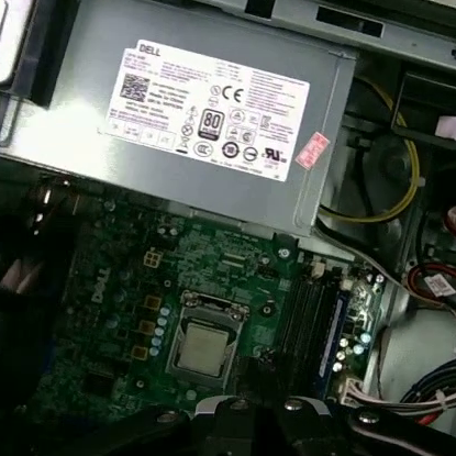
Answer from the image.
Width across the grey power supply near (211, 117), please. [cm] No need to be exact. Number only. 8
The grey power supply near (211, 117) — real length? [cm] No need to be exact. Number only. 11
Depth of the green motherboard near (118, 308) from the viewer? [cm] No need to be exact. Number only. 31
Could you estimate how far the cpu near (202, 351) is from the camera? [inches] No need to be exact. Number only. 12
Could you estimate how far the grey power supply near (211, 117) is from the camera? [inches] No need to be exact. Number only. 7
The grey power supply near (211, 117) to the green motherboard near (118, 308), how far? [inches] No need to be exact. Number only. 7
